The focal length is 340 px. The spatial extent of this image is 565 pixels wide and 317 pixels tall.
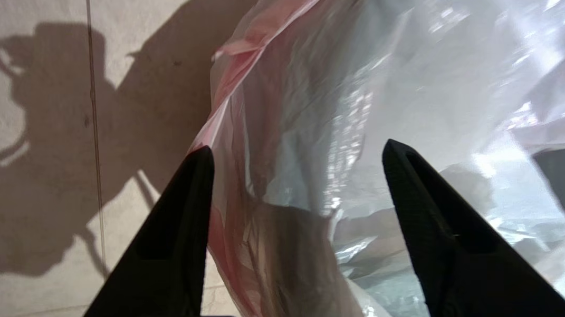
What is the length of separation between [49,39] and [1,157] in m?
0.113

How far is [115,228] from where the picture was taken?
34.0 cm

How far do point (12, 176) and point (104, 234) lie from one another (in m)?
0.097

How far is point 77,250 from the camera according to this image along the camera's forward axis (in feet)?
1.082

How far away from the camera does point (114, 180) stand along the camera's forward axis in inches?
13.05

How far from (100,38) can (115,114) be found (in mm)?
70

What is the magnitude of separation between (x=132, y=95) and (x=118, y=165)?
0.230ft

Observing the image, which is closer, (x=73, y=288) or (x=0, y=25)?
(x=0, y=25)

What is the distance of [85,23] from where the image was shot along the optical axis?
0.986ft

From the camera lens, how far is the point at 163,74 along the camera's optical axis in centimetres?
33.2

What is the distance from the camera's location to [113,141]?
325 millimetres

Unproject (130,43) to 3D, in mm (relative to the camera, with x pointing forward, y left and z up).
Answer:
(317, 144, 108)

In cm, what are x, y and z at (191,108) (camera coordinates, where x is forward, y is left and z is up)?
(34.8, 9.5, 5.1)

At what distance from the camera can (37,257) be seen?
31.7 centimetres

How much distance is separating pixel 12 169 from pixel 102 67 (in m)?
0.123

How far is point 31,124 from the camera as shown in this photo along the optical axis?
0.296 meters

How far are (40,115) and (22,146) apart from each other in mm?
33

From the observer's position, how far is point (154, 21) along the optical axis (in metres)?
0.322

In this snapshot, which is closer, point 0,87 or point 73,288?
point 0,87

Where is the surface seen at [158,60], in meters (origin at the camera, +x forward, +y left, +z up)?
(0.329, 0.121, 0.095)
